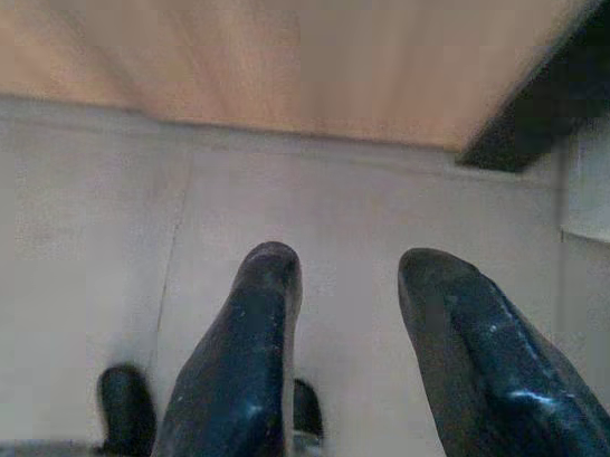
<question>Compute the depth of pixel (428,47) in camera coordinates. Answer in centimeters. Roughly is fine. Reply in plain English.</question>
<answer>Depth: 41 cm.</answer>
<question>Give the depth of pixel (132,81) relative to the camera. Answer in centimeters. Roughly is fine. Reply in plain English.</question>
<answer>About 59 cm from the camera.</answer>
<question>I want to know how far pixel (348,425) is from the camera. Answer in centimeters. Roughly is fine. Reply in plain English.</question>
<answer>That's 62 cm.</answer>
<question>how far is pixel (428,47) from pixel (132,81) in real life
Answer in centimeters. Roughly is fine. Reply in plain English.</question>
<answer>Looks like 38 cm.</answer>
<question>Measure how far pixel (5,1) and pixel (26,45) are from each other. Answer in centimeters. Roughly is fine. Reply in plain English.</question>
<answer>Best guess: 10 cm.</answer>
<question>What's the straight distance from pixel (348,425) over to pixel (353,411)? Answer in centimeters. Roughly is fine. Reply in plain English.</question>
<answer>approx 2 cm</answer>
